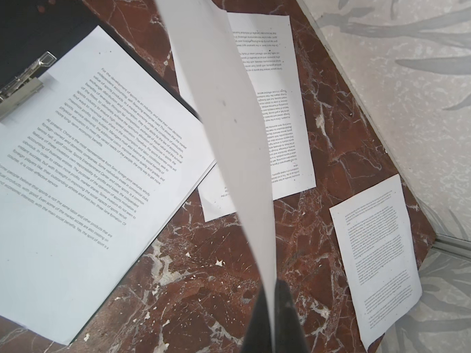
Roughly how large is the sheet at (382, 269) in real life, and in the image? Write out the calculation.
True size ≈ 29.5 cm
Opposite edges: (364, 190), (395, 320)
Size in the image = √((395 − 364)² + (320 − 190)²) = 134 px
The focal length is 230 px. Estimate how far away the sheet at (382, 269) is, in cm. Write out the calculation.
Distance from the camera = focal length × true size / size in the image = 230 × 29.5 / 134 = 50.6 cm
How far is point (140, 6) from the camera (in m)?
0.321
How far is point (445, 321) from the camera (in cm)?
50.8
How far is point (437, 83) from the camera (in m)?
0.391
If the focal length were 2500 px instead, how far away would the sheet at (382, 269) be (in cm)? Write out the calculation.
Distance from the camera = focal length × true size / size in the image = 2500 × 29.5 / 134 = 550.4 cm
